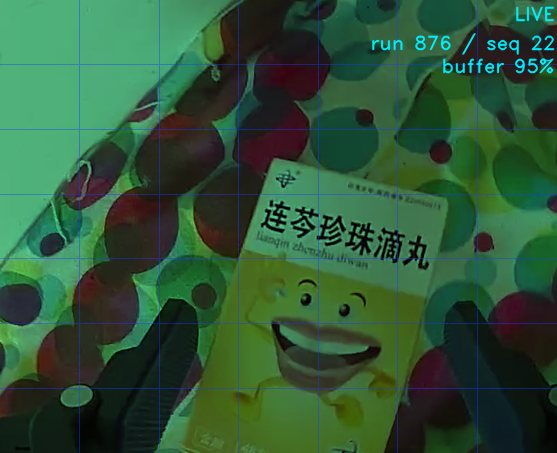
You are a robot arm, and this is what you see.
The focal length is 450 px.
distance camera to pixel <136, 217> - 6.1 in.
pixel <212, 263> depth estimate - 5.9 in.
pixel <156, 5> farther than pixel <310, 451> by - 0.8 in.
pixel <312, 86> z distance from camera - 6.3 in.
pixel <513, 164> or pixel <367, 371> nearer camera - Pixel <367, 371>.
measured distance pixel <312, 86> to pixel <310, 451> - 4.8 in.
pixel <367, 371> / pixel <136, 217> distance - 3.8 in.
